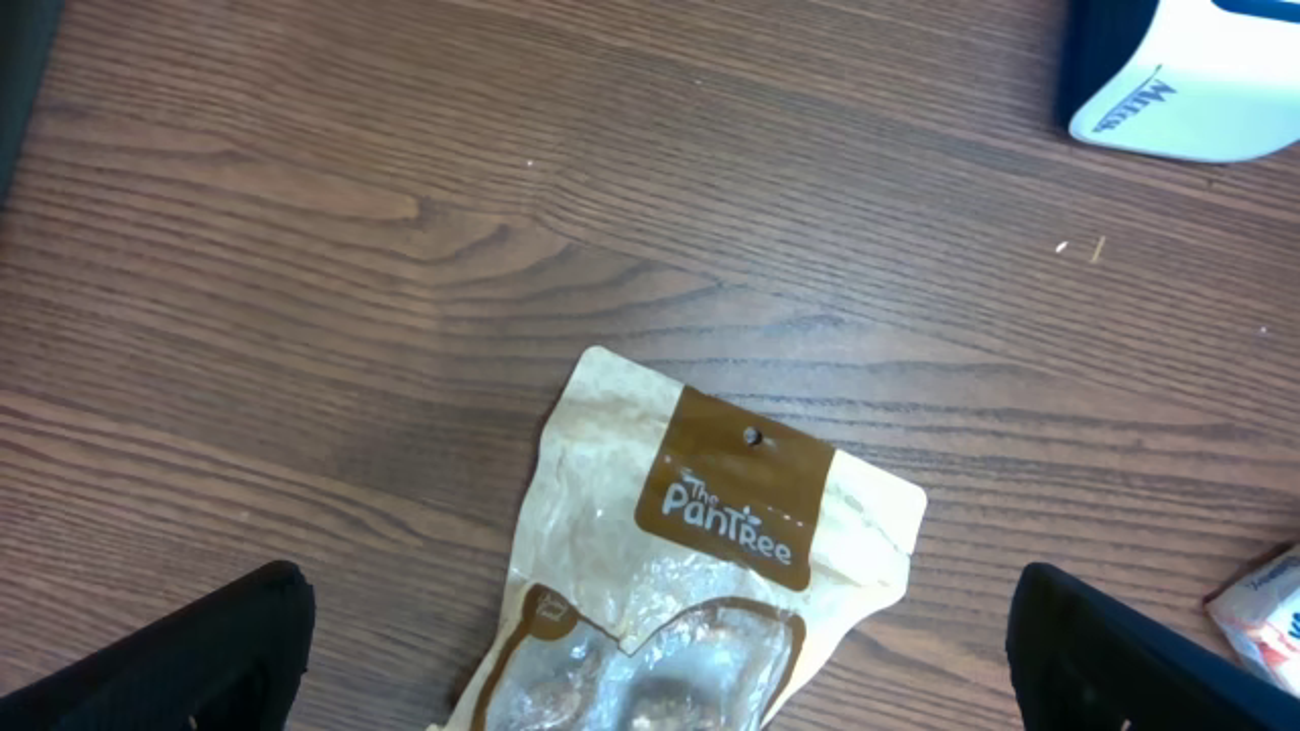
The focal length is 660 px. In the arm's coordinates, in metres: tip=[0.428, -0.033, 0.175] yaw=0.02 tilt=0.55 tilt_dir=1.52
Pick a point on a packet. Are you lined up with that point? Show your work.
Packet: pixel (716, 537)
Going straight down, the gripper lands at: (630, 487)
Offset right in the image ≈ 0.035 m
Offset up in the image ≈ -0.020 m
Image right, in the arm's axes = (cos(yaw), sin(yaw)) = (cos(0.02), sin(0.02)) = (1.000, 0.020)
Image up, in the arm's axes = (-sin(yaw), cos(yaw)) = (-0.020, 1.000)
Move = offset right × image right + offset up × image up = 0.035 × (1.000, 0.020) + (-0.020) × (-0.020, 1.000) = (0.035, -0.019) m
Goal = tip + move = (0.428, -0.033) + (0.035, -0.019) = (0.463, -0.052) m
Length of the move = √(0.035² + (-0.019)²) = 0.040 m
Lined up (within 0.02 m)? 0.040 ≥ 0.02, so no
